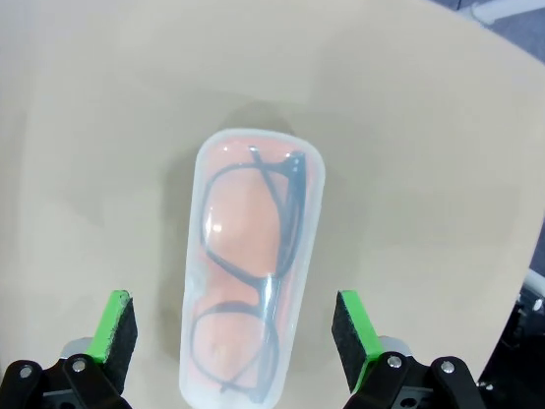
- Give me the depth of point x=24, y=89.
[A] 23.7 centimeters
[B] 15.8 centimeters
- [B]
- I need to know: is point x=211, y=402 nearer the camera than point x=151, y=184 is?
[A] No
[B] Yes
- [A]
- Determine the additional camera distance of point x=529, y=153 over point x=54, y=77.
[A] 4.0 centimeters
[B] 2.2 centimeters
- [A]
